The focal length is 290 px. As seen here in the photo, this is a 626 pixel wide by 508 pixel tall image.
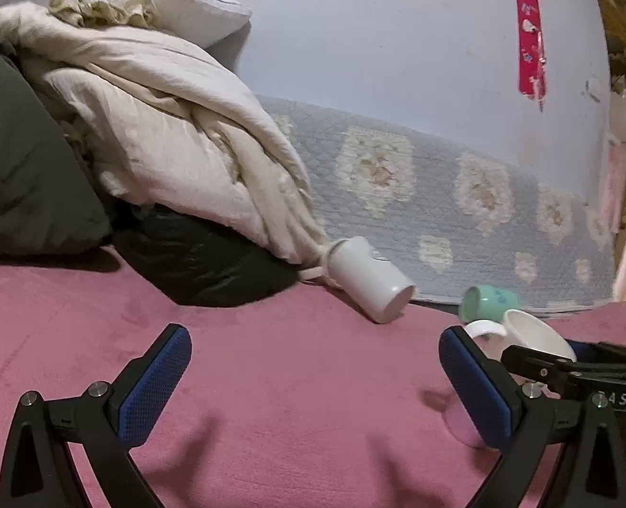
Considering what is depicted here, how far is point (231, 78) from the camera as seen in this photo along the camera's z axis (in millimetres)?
392

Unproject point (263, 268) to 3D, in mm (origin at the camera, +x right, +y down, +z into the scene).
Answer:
(-64, 19, 380)

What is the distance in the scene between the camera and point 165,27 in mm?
357

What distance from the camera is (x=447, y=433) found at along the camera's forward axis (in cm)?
19.0

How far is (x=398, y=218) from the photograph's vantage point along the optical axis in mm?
625

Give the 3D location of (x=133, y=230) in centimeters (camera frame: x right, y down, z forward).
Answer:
(-21.6, -2.6, 30.4)

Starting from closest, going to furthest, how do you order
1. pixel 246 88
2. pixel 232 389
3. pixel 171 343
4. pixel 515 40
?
pixel 171 343
pixel 232 389
pixel 246 88
pixel 515 40

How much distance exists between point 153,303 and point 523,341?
35.1cm

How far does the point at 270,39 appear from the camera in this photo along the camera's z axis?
62.6cm

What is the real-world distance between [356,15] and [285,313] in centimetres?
78.4

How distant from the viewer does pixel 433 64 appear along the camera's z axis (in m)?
0.636

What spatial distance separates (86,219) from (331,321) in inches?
12.36

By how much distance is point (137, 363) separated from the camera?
0.078m

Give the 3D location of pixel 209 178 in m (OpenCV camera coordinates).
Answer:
(-0.113, -0.082, 0.299)

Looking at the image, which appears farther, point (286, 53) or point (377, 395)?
point (286, 53)

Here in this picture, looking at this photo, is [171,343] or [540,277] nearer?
[171,343]

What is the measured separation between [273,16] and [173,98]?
0.559 metres

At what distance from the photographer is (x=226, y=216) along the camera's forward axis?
317 mm

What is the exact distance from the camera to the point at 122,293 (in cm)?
26.7

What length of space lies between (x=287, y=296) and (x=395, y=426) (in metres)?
0.242

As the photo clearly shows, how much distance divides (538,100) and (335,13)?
69.6cm

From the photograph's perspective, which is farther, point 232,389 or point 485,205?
point 485,205

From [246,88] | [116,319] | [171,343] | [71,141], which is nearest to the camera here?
[171,343]
